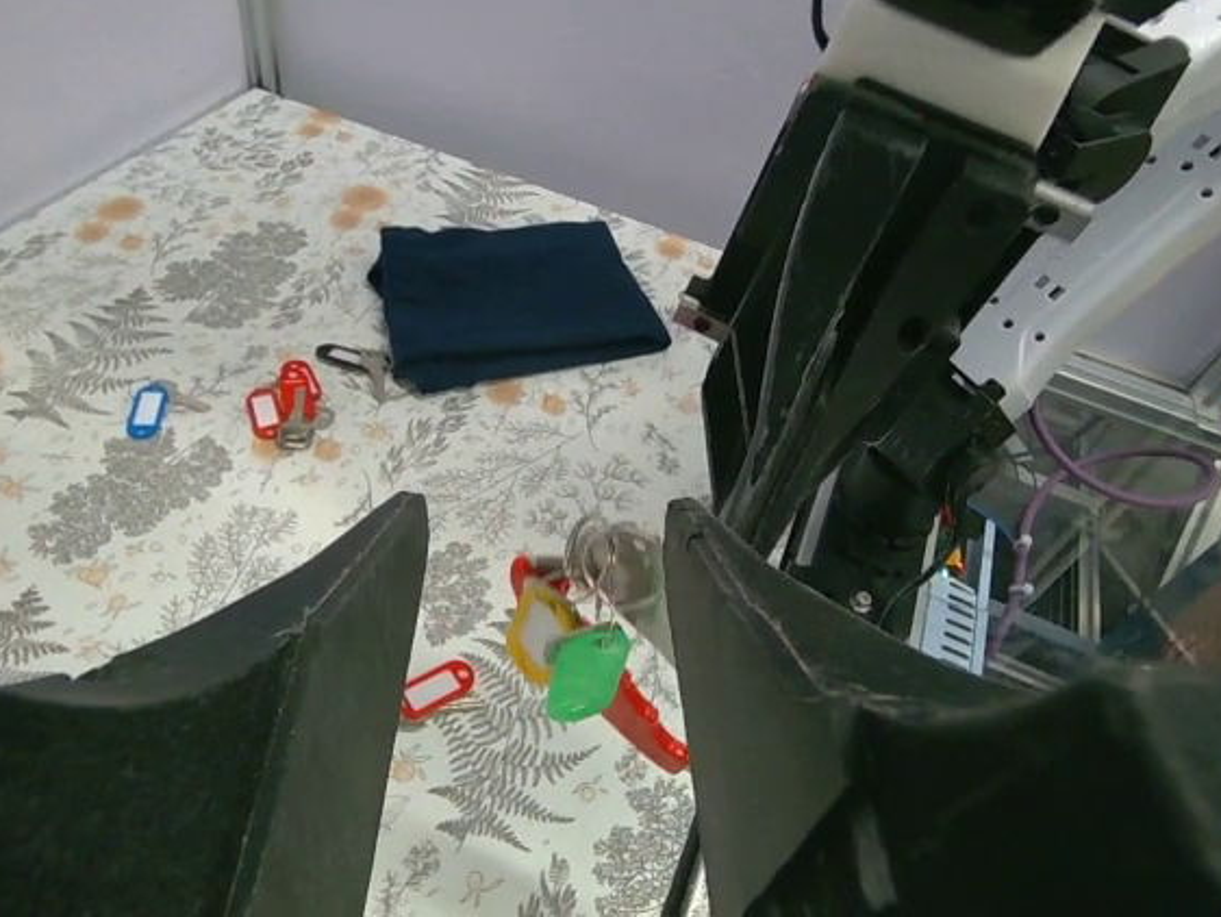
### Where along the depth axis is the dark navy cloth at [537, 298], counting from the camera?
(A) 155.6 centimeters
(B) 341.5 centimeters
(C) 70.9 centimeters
(C)

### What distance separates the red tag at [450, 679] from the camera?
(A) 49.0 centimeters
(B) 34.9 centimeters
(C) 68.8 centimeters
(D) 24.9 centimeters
(A)

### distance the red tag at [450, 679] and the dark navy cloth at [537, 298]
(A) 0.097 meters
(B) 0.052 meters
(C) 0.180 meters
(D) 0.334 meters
(D)

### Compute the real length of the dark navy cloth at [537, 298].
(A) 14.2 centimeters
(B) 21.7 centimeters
(B)

